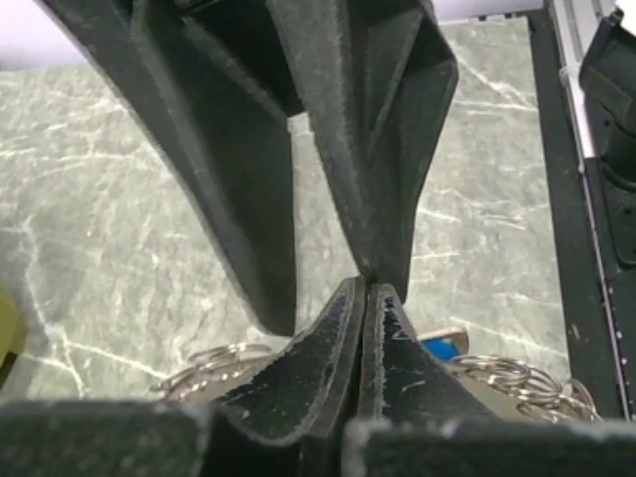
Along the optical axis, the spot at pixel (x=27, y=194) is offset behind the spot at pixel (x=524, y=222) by 17.4 cm.
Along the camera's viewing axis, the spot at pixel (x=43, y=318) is 60.2 cm out.
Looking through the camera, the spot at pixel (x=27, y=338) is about 59.4 cm away.
